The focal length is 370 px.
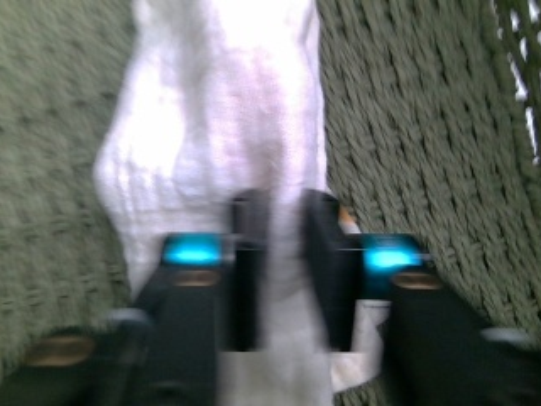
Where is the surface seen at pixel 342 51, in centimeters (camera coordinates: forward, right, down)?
(14.4, 2.8, -5.9)

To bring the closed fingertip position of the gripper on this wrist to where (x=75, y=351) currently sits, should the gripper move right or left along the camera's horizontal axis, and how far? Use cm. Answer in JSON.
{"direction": "left", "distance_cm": 3.2}

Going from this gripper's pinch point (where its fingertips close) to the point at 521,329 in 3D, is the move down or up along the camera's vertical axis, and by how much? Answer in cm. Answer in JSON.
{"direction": "down", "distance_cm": 4.3}

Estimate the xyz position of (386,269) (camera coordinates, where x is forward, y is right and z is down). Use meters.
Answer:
(0.076, 0.023, 0.013)

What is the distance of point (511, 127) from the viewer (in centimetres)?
15.3

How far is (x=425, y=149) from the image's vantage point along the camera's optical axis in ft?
0.487

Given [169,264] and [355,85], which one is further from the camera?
[355,85]

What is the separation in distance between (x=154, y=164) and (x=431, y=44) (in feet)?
0.390

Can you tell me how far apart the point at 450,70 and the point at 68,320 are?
17.7 centimetres

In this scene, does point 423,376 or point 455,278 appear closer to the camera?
point 423,376

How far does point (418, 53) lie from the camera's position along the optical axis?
5.77 inches

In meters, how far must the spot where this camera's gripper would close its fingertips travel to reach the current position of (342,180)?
0.043

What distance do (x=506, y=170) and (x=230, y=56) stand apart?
12.1cm

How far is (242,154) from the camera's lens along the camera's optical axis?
0.098m

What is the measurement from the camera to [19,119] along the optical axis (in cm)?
13.1

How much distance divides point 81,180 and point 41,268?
37 mm

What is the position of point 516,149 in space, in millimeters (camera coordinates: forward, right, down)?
(153, 98, -21)

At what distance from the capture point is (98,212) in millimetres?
135

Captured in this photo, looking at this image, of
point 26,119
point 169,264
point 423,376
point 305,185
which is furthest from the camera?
point 26,119

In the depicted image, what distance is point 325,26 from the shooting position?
0.468ft

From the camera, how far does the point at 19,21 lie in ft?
0.426

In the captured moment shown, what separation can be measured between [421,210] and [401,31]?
2.78 inches

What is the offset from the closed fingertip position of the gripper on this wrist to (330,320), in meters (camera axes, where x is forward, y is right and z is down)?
(-0.033, 0.011, 0.018)

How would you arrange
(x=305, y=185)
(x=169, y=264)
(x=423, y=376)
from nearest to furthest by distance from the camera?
(x=423, y=376)
(x=169, y=264)
(x=305, y=185)

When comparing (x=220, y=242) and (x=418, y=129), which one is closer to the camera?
(x=220, y=242)

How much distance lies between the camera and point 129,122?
10.6 centimetres
